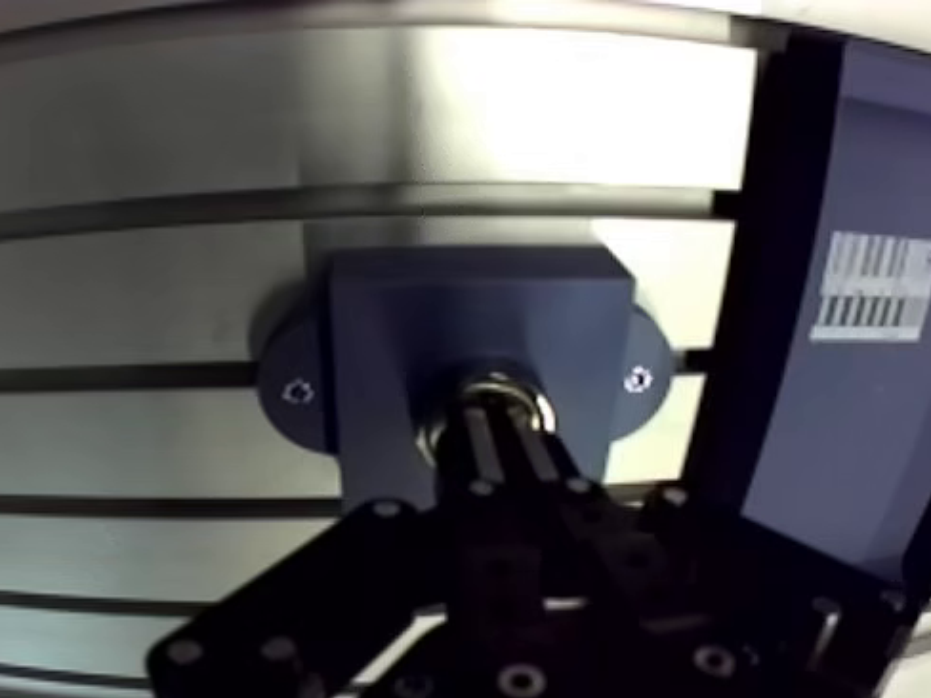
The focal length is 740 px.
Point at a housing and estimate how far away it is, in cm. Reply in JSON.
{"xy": [479, 313], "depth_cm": 17.5}
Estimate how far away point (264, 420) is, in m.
0.22
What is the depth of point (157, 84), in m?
0.17
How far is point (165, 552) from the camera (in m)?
0.24
